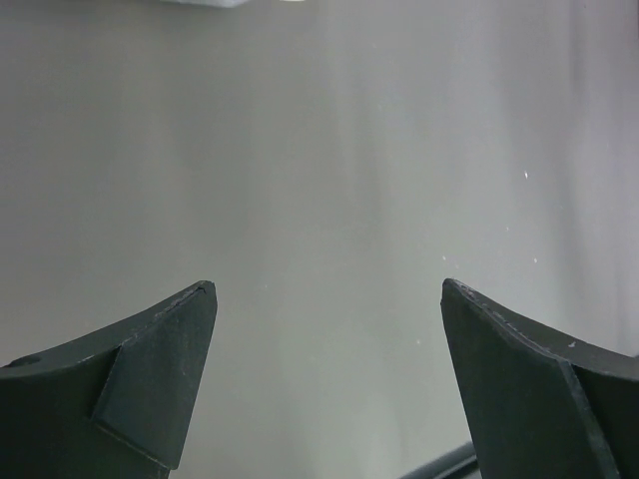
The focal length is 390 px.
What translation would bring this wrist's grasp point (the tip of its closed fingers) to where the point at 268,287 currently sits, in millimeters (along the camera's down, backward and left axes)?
(22, -186, 49)

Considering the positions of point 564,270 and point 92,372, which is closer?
point 92,372

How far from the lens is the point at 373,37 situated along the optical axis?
36.1 centimetres

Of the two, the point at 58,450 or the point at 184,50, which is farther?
the point at 184,50

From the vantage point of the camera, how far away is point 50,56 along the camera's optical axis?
25.8 centimetres

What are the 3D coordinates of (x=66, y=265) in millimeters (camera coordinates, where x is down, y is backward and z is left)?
(18, -270, 181)

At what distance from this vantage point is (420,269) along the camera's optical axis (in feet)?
1.330

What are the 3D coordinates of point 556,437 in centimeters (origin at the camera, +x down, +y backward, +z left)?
(3.8, -7.3, -4.4)

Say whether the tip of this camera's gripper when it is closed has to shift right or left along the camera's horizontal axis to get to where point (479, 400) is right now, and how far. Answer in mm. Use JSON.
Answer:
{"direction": "right", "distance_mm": 44}

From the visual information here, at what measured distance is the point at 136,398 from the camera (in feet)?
0.293

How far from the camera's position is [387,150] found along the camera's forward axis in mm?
377

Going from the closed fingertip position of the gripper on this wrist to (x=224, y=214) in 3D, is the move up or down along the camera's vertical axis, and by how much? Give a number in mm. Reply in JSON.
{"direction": "up", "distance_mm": 40}

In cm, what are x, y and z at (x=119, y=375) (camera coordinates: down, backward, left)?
(2.9, -8.2, 4.4)

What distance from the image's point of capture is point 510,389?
0.301 ft

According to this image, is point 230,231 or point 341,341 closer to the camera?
point 230,231

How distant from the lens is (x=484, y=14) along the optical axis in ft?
1.366

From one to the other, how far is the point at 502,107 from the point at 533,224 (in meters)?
0.146

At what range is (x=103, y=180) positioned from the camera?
0.906 feet

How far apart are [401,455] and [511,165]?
0.347m

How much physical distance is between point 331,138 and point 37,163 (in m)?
0.223

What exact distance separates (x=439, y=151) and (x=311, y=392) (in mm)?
272

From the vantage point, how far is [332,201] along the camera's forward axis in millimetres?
356

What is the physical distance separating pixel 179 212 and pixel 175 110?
0.077 m

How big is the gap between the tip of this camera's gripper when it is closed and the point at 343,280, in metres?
0.219

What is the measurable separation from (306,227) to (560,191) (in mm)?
352

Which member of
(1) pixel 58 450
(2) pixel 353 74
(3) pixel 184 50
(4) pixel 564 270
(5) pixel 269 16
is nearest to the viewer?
(1) pixel 58 450

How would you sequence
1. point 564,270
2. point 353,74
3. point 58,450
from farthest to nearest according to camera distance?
point 564,270 → point 353,74 → point 58,450
